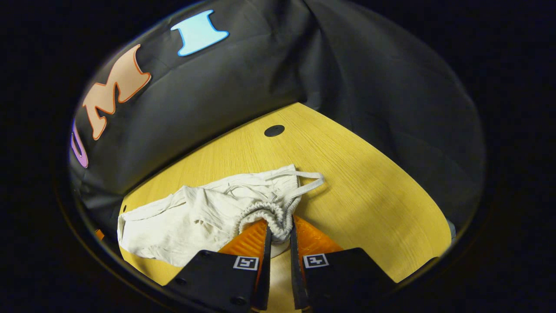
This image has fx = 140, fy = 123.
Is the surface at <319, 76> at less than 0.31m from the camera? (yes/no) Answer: no
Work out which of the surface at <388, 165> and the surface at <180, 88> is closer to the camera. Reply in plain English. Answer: The surface at <388, 165> is closer.
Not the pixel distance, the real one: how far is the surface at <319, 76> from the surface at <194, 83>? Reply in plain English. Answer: 0.404m
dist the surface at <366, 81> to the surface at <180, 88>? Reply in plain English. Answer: That's roughly 0.603m.
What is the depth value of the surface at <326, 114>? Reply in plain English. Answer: The depth is 0.500m.
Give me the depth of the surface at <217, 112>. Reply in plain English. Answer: It's about 0.350m away.
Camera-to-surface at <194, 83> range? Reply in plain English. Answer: I'd say 0.265m.
